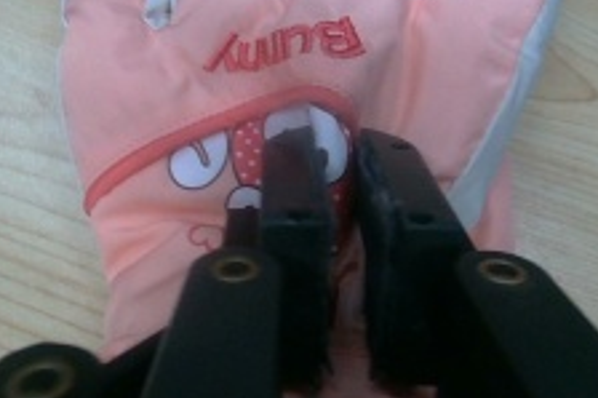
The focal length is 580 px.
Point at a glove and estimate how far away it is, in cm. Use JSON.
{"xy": [270, 14], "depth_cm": 10.6}
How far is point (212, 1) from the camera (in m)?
0.105
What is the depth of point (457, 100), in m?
0.113
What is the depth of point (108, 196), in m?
0.097
